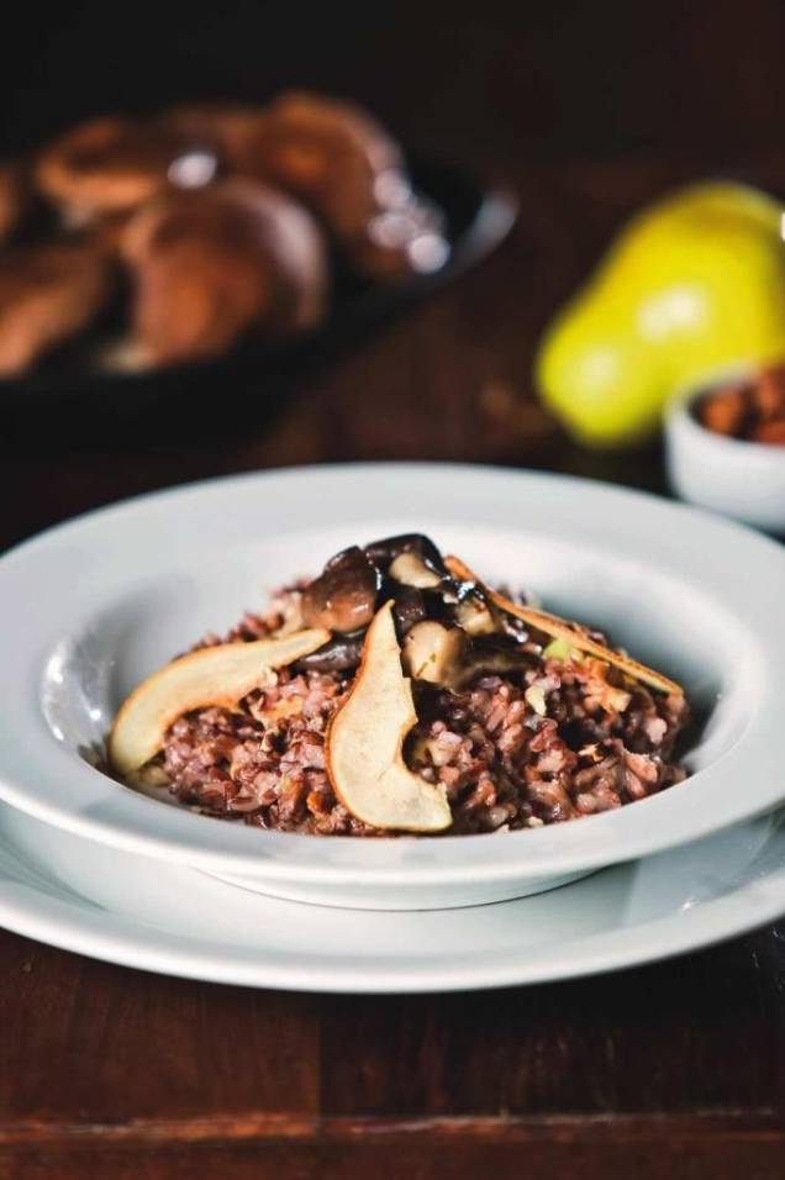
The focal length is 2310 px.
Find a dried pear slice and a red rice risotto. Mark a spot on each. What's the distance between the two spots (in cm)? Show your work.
Dried pear slice: pixel (565, 632), depth ≈ 61.6 cm
Red rice risotto: pixel (465, 707), depth ≈ 59.3 cm
Offset across the image ≈ 3.3 cm
Depth offset = 61.6 - 59.3 = 2.3 cm
Distance = √(offset across the image² + depth offset²) = √(3.3² + 2.3²) = 4.0 cm
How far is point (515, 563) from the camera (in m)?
0.722
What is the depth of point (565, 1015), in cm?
55.1
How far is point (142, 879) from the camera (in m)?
0.576
